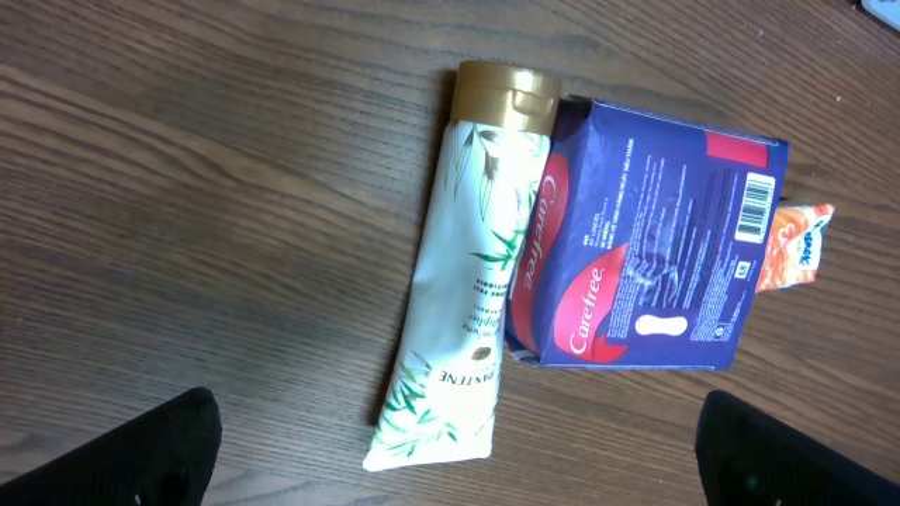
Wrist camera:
If a cursor that belongs on the tube sat on the packet @ x=633, y=293 instead, which way would it be off, left or right? right
If the camera were pointing due north, would the tube be west or east of the packet @ x=633, y=293? west
